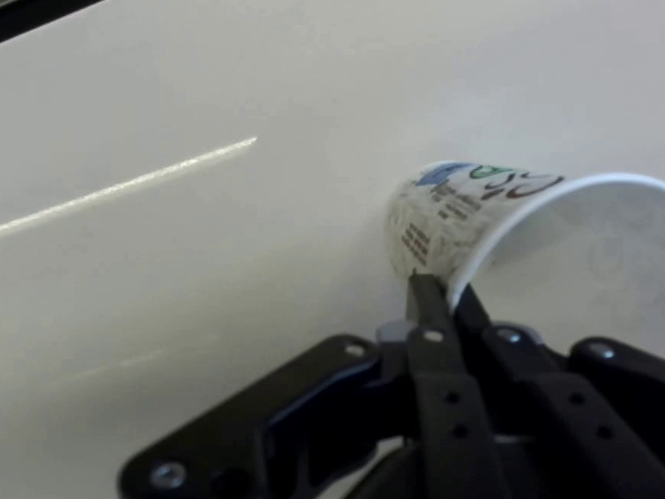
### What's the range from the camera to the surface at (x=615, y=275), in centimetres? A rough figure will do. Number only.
19

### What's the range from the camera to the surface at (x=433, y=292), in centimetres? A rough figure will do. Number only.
16

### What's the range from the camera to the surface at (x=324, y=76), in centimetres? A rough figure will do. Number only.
27

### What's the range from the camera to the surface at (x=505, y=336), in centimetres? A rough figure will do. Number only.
13

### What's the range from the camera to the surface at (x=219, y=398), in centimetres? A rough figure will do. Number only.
35

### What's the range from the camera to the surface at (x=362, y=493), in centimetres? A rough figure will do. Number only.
8

